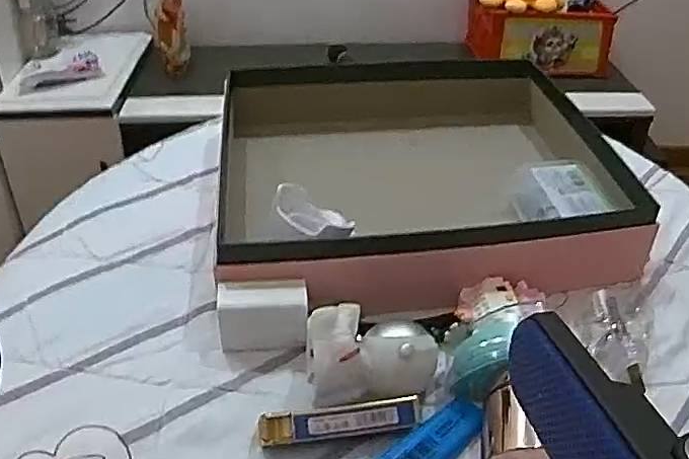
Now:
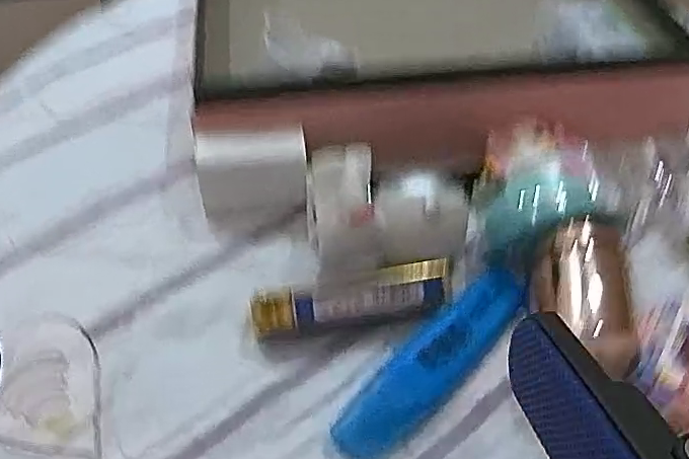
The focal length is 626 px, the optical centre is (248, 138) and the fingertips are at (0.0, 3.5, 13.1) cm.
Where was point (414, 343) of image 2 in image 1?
[389, 455]
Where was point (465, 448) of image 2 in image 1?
out of view
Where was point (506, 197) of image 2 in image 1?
[471, 340]
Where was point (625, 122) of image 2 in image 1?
[582, 273]
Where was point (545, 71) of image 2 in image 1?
[516, 227]
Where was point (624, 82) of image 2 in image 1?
[585, 235]
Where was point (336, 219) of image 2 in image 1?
[330, 357]
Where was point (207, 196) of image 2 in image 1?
[225, 335]
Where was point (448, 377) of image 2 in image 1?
out of view
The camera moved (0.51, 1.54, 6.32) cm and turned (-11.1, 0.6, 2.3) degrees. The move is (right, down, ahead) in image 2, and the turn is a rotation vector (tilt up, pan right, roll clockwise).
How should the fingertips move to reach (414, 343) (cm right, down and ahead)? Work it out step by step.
In image 1: (389, 455)
Lens distortion: too large to triangulate
Estimated depth ≈ 21.5 cm
Right of the camera ≈ 6.1 cm
Down from the camera ≈ 7.5 cm
From the fingertips = (right, down, depth) − fingertips = (6.1, 7.5, 21.5) − (0.0, 3.5, 13.1) = (6.1, 4.0, 8.4) cm
Would closing now pinch that exact spot? no
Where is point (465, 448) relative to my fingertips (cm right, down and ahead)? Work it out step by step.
In image 1: out of view, so can't triangulate
Estimated depth ≈ 19.3 cm
Right of the camera ≈ 7.7 cm
Down from the camera ≈ 11.0 cm
From the fingertips = (right, down, depth) − fingertips = (7.7, 11.0, 19.3) − (0.0, 3.5, 13.1) = (7.7, 7.5, 6.2) cm
Would closing now pinch that exact spot? no
